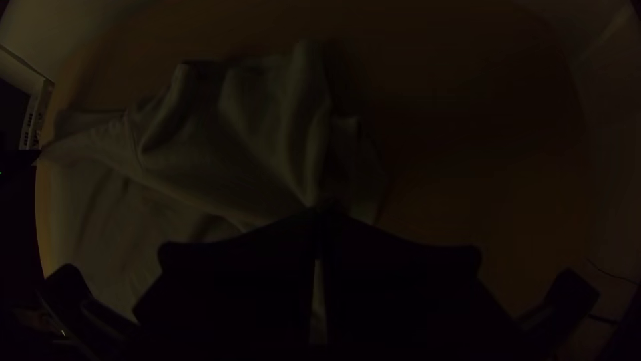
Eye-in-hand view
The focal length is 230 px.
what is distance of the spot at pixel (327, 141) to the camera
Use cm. About 14.3 cm from the camera.
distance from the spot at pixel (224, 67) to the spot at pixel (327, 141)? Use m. Roughly 0.103 m.
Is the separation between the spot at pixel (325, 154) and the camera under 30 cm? yes
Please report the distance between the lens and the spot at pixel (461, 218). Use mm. Approximately 154 mm.
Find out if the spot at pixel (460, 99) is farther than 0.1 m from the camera yes
